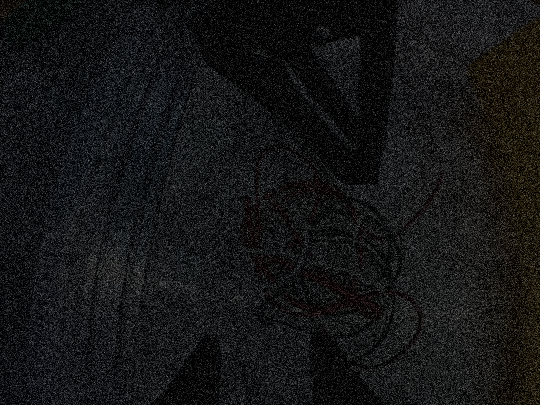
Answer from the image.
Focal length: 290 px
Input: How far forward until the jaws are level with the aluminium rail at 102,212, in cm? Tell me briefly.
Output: Around 11.5 cm to go.
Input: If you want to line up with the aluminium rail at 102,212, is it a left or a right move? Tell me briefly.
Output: Left for the aluminium rail at 102,212.
